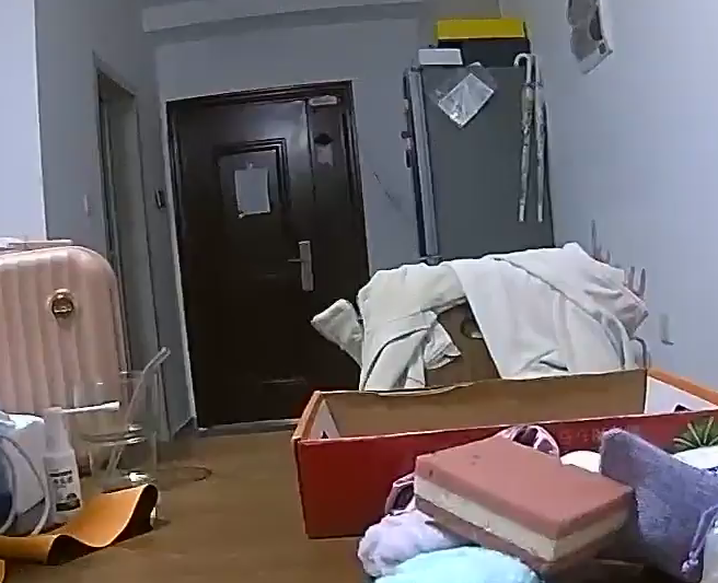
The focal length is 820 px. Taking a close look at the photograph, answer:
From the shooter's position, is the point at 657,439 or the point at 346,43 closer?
the point at 657,439

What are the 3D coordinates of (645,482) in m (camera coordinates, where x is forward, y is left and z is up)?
(0.399, -0.150, -0.095)

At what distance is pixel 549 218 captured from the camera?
340.8cm

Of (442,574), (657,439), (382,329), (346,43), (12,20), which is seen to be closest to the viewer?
(442,574)

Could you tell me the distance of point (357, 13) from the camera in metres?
5.00

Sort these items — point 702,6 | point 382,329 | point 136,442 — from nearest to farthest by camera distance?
1. point 136,442
2. point 382,329
3. point 702,6

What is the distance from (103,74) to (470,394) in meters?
3.60

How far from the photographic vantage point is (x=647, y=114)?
2.21 m

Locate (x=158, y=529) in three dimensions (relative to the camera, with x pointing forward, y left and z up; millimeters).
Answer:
(596, 155, -180)

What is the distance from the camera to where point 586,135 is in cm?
282.5

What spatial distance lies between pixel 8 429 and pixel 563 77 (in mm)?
2765

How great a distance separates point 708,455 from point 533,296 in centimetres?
99.1

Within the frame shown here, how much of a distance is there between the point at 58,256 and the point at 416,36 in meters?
4.58

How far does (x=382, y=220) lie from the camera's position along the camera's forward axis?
5105 mm

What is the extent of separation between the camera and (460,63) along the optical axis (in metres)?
3.38

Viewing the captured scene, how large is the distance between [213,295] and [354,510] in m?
4.67

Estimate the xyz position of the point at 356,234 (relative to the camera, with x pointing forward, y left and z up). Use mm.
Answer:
(5120, 16, 358)

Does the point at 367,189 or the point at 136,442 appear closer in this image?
the point at 136,442

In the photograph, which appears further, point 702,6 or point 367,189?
point 367,189

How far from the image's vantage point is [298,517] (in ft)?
1.98

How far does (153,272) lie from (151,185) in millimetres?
527

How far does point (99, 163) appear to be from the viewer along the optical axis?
3.71 metres

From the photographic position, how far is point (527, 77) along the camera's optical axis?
3371mm
